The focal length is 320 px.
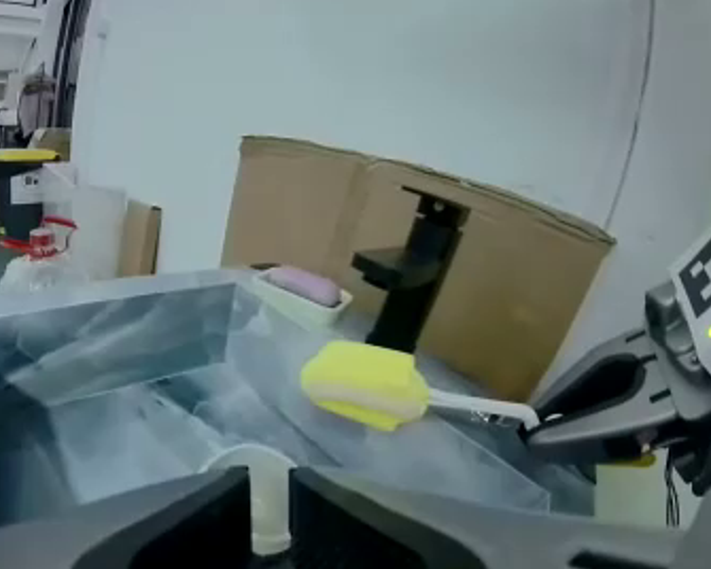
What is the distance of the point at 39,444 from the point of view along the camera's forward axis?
0.184m

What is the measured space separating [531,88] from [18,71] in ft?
21.766

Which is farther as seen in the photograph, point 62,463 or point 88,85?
point 88,85

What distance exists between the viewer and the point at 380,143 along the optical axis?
0.469 m

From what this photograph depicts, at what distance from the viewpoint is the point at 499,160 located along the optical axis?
0.389 meters

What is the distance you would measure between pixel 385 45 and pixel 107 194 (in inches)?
38.82

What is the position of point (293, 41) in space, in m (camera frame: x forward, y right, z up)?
(0.532, -0.093, 0.466)

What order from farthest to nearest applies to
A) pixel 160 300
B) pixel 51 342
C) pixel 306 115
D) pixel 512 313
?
pixel 306 115, pixel 512 313, pixel 160 300, pixel 51 342

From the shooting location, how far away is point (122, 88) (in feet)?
3.273

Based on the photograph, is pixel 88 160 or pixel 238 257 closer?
pixel 238 257

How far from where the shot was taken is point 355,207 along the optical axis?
477mm

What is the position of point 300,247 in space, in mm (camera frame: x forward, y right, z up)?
(540, -92, 65)

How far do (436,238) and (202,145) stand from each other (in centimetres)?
66.8

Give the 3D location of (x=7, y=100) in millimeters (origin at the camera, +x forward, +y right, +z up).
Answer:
(2812, -5159, 3183)

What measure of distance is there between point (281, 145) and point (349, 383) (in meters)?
0.484

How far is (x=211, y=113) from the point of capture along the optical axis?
68.0 cm

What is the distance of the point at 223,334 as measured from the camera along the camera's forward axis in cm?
42.4

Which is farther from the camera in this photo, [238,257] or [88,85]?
[88,85]

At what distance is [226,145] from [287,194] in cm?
25.5

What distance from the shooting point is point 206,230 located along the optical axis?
72.1 cm

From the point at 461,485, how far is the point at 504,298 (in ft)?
0.690

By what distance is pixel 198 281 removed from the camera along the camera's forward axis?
1.206ft

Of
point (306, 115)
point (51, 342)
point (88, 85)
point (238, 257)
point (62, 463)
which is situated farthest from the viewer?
point (88, 85)
